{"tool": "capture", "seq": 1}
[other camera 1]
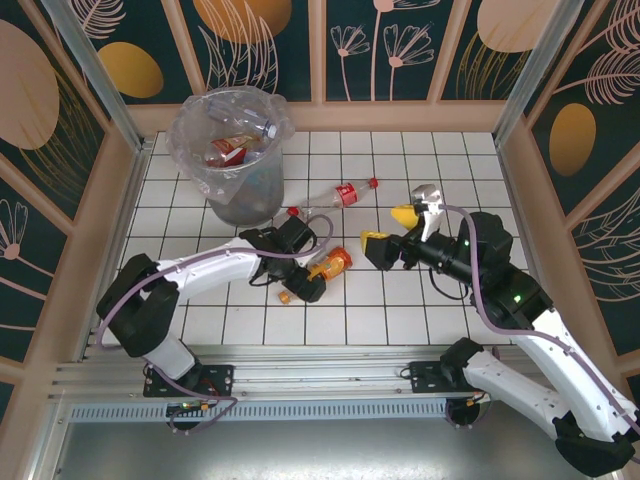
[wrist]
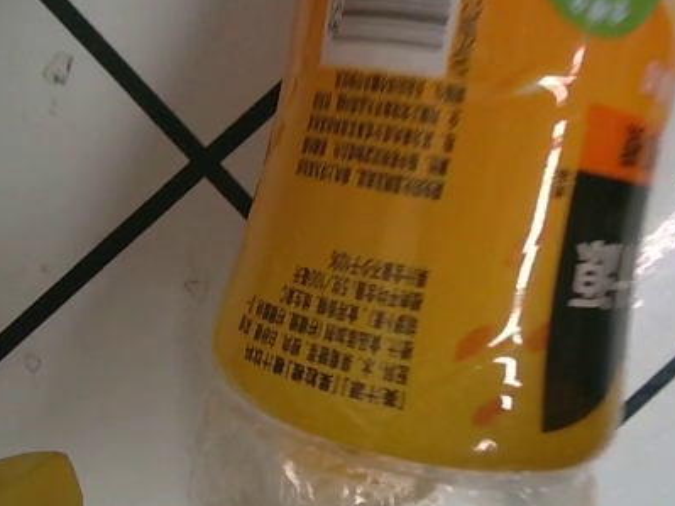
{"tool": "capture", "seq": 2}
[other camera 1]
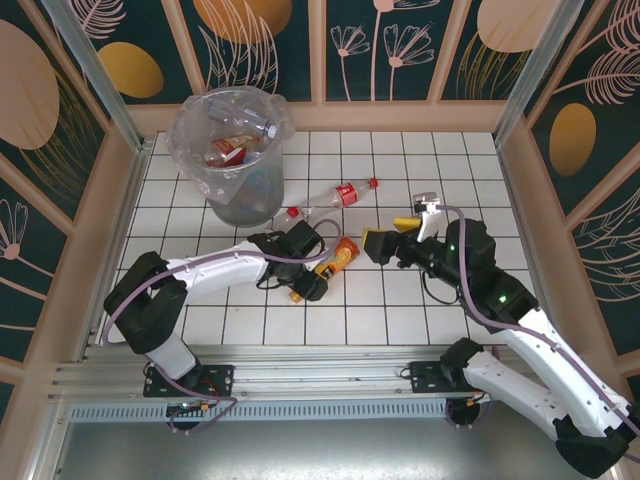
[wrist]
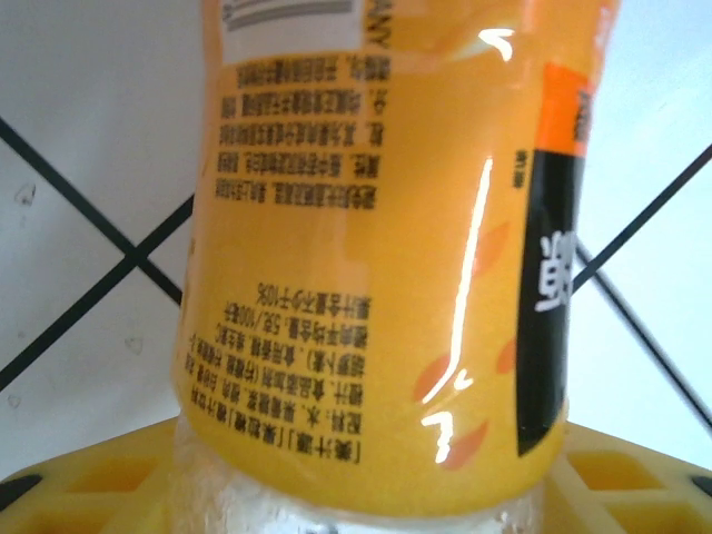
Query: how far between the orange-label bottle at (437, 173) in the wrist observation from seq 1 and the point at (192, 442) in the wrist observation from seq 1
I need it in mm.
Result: roughly 91 mm
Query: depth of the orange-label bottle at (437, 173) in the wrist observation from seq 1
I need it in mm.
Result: roughly 73 mm
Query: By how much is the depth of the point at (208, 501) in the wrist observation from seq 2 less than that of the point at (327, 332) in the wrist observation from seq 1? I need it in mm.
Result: 22 mm
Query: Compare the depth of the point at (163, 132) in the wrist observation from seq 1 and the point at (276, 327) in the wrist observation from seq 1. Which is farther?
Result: the point at (163, 132) in the wrist observation from seq 1
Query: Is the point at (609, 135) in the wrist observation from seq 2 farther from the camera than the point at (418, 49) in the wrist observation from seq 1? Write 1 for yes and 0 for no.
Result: 1
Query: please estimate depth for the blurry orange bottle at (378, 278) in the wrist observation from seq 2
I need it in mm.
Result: roughly 45 mm
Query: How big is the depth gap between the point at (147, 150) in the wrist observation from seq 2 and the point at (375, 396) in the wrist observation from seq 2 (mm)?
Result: roughly 71 mm
